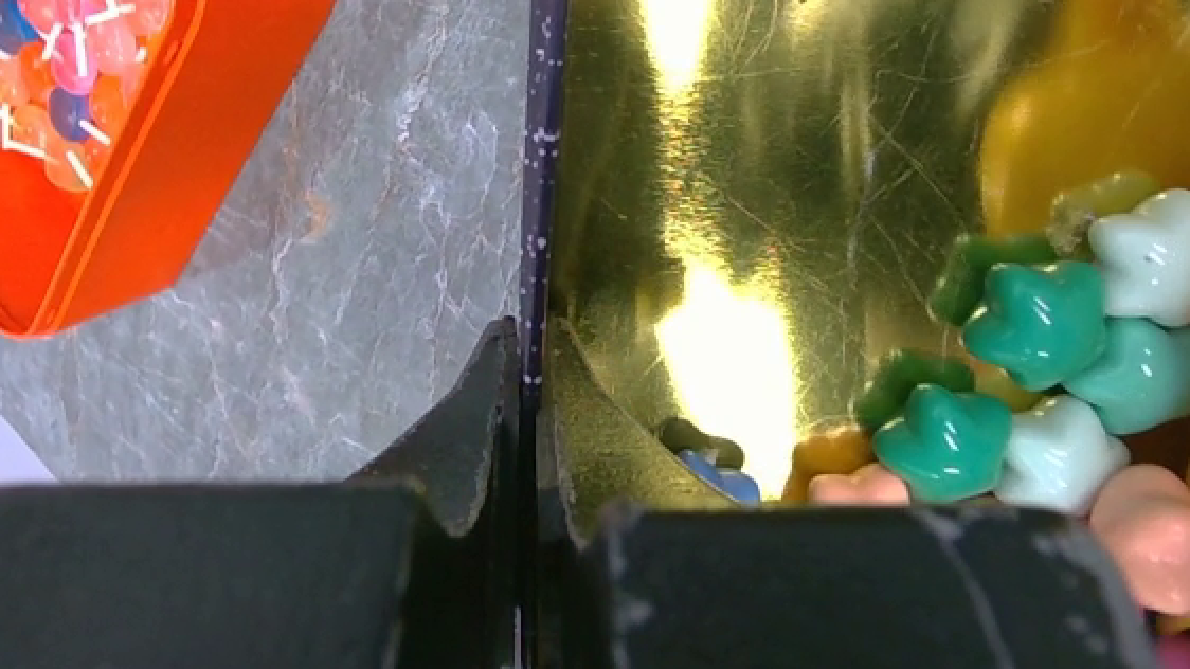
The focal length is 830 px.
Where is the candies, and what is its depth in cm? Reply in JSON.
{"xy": [1038, 358], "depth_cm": 16.0}
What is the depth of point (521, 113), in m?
0.240
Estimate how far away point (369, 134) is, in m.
0.270
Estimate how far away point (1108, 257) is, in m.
0.160
